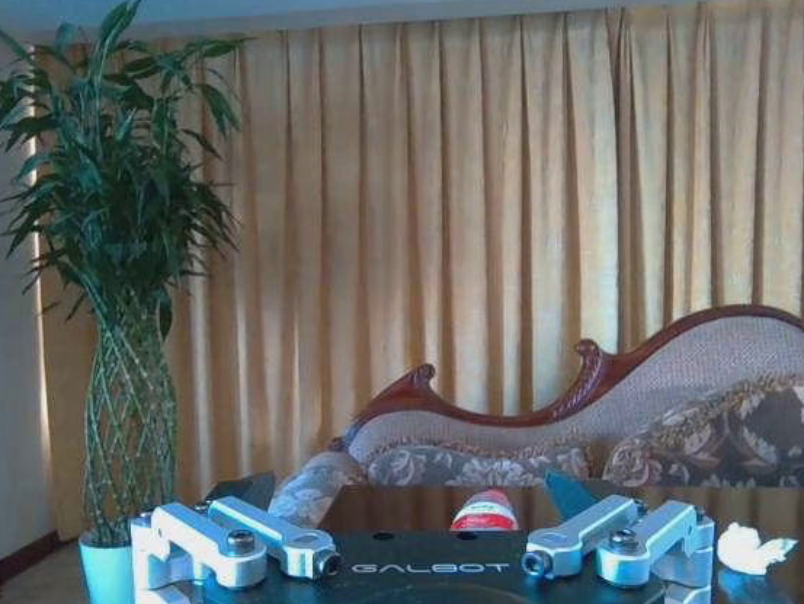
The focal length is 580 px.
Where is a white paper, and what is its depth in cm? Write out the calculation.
Position in the image: (756, 547)
Edges: (748, 574), (759, 536)
Span in pixels = sqrt((759 - 748)^2 + (574 - 536)^2) = 40 px
Real span ≈ 3.8 cm
Distance = focal length * real span / span in pixels = 580 * 3.8 / 40 = 55.1 cm
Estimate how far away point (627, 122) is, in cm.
245.7
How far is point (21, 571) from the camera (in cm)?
247.6
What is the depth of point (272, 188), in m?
2.596
